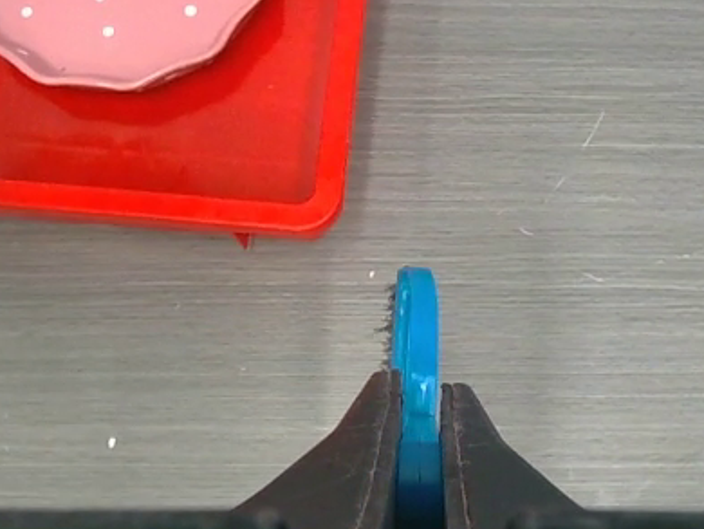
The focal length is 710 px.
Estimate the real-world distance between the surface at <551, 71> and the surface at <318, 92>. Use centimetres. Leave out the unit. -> 14.6
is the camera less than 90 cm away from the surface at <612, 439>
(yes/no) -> yes
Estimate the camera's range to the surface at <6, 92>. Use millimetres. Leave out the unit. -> 457
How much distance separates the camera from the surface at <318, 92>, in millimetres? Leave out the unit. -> 443
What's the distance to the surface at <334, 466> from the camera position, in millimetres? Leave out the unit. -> 94
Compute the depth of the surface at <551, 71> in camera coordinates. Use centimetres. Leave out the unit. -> 44.1
